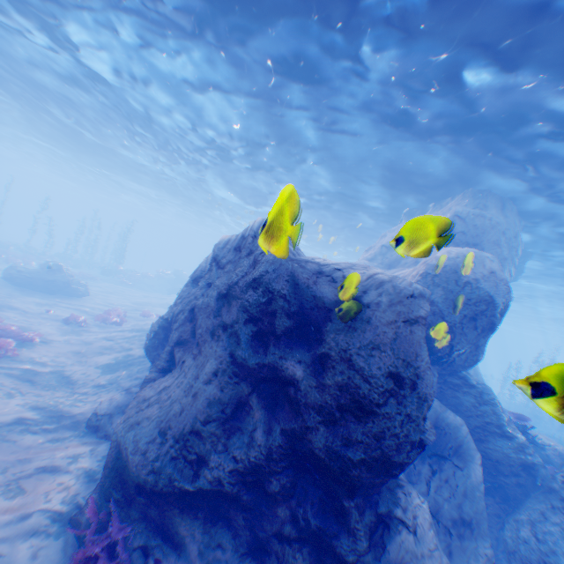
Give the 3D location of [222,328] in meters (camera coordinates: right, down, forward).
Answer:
(-1.25, 0.97, 5.94)

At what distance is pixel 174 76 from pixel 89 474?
560 inches

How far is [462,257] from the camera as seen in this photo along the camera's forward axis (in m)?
8.48

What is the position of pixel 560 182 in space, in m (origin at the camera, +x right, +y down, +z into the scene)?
(10.75, -3.83, 10.91)

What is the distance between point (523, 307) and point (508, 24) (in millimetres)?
40737

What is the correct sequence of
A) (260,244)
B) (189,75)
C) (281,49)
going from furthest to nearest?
(189,75), (281,49), (260,244)

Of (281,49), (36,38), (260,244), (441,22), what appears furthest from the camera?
(36,38)

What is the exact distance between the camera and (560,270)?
781 inches

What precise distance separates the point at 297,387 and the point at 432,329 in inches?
102

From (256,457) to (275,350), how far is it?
73.0 inches

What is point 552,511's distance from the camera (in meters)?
7.38

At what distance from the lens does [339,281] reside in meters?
5.51

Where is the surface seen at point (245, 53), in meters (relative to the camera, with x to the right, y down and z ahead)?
(-1.24, -7.74, 9.54)

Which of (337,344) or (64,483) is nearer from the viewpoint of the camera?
(337,344)

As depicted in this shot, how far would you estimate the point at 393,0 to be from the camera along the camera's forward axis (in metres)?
6.58

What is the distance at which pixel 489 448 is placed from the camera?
830 centimetres

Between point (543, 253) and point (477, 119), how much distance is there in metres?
13.8

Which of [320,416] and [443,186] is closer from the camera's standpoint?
[320,416]

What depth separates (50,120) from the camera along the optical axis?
2269cm

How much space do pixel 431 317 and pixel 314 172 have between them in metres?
12.1

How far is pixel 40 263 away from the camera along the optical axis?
31.2 m

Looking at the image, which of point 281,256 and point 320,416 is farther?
point 320,416

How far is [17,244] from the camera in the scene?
1502 inches
